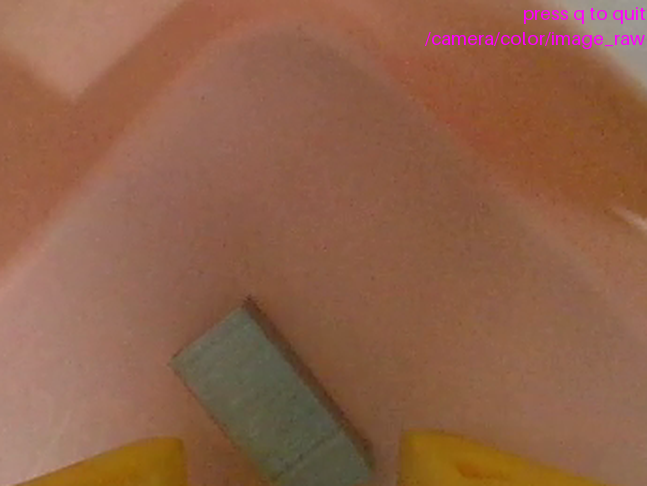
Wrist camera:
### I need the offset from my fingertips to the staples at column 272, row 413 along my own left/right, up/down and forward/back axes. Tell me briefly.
0.2 centimeters left, 0.5 centimeters up and 0.5 centimeters forward in the hand's frame.

